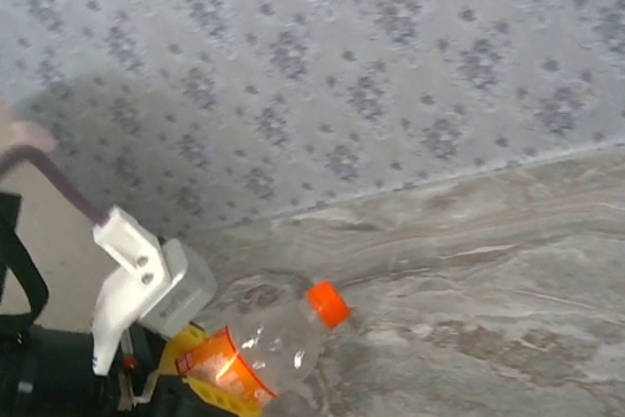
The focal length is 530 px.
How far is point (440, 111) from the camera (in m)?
0.52
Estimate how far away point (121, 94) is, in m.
0.59
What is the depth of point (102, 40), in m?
0.55
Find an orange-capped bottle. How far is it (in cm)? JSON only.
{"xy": [268, 350], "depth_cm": 31.9}
